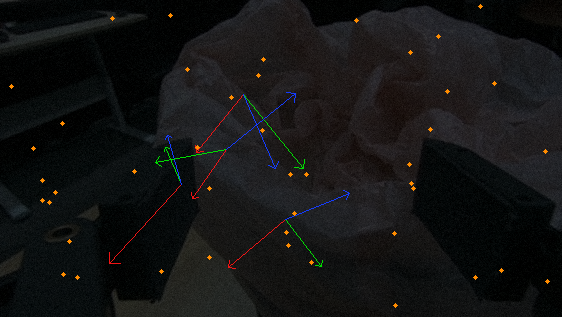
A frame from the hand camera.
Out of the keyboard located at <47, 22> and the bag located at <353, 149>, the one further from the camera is the keyboard.
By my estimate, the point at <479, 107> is 19.7cm from the camera.
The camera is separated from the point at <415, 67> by 19.3cm.
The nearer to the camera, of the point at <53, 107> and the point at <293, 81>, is the point at <293, 81>.
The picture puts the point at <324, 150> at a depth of 21.5cm.
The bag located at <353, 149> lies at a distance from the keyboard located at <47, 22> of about 183.5cm.
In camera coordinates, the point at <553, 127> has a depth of 17.6cm.
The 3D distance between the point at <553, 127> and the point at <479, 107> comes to 3.7cm.
